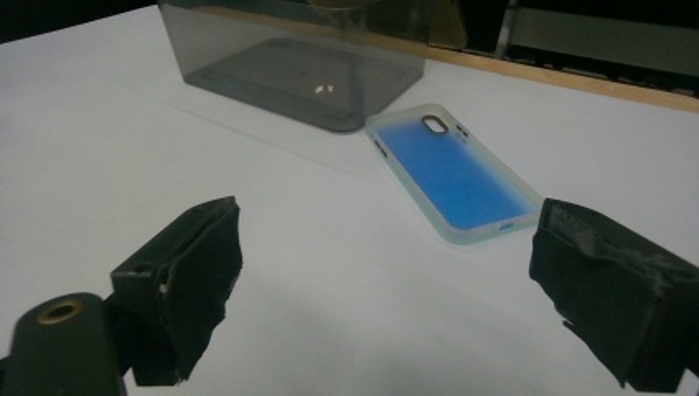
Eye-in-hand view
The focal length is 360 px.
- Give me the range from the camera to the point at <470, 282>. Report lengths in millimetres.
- around 191 mm
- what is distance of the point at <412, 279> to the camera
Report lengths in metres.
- around 0.194 m
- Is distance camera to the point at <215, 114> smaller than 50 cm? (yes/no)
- yes
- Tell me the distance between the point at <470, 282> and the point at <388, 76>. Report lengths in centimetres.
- around 19.8 cm
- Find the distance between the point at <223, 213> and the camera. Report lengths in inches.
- around 3.3 in
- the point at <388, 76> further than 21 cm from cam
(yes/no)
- yes
